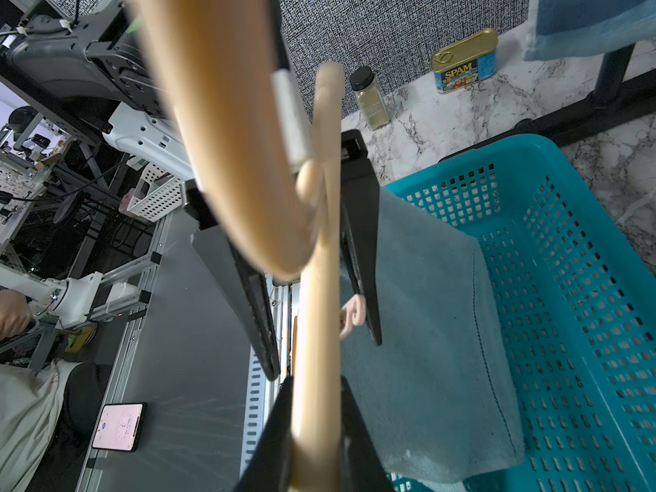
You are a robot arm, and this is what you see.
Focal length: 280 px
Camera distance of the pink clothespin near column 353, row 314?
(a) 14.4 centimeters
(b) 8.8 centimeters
a
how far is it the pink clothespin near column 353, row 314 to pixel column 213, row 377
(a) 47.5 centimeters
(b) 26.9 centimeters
a
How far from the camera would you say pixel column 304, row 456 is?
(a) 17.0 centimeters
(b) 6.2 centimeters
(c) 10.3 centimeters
b
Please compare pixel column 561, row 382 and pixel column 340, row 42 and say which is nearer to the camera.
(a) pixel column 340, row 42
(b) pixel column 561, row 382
b
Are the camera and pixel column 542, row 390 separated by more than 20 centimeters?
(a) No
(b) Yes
b
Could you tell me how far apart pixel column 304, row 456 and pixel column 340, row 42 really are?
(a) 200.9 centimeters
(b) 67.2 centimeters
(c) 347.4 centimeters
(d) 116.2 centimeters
b
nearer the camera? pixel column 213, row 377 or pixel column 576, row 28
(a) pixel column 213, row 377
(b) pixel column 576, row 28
b
